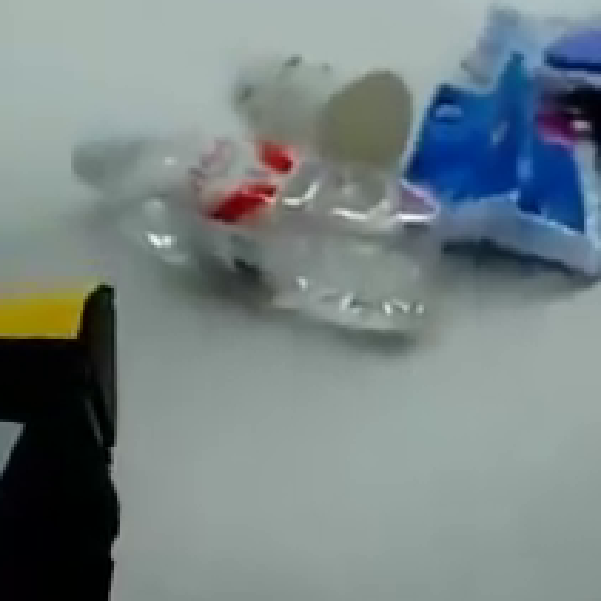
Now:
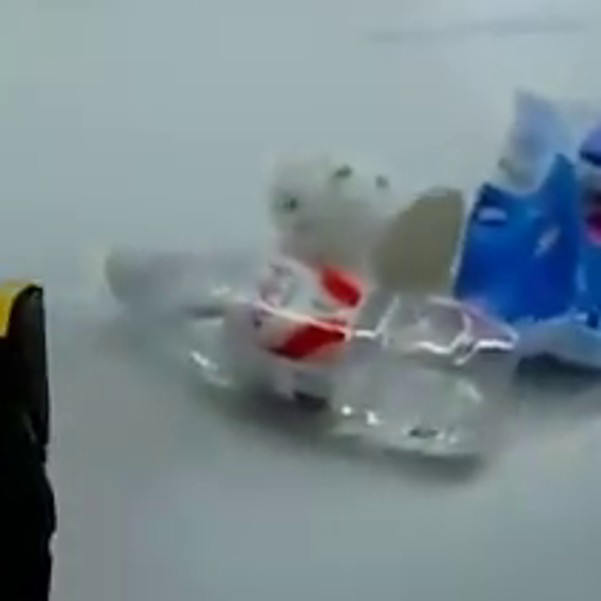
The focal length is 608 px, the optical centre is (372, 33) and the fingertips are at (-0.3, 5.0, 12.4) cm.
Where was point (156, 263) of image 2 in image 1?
[118, 146]
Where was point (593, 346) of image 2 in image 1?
[533, 233]
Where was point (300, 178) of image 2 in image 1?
[256, 68]
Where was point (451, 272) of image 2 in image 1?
[403, 158]
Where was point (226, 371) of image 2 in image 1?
[180, 250]
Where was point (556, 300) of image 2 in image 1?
[501, 187]
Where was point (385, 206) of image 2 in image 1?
[327, 87]
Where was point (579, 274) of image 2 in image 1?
[524, 165]
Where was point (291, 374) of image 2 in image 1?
[228, 239]
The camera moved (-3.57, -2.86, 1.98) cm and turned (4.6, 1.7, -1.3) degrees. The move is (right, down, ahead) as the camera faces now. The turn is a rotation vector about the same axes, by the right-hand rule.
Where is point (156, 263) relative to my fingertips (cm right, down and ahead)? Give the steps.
Same point in image 1: (118, 146)
Lens distortion: too large to triangulate
Depth by eye ~ 23.9 cm
Right of the camera ~ -9.4 cm
Down from the camera ~ 10.0 cm
Offset = (right, down, depth) - fingertips = (-9.4, 10.0, 23.9) - (-0.3, 5.0, 12.4) = (-9.1, 5.0, 11.5) cm
Would the fingertips close on that exact spot? no
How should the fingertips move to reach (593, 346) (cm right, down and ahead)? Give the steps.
Same point in image 1: (533, 233)
Lens distortion: too large to triangulate
Depth by eye ~ 23.0 cm
Right of the camera ~ 9.8 cm
Down from the camera ~ 13.8 cm
Offset = (right, down, depth) - fingertips = (9.8, 13.8, 23.0) - (-0.3, 5.0, 12.4) = (10.1, 8.8, 10.6) cm
Would the fingertips close on that exact spot? no
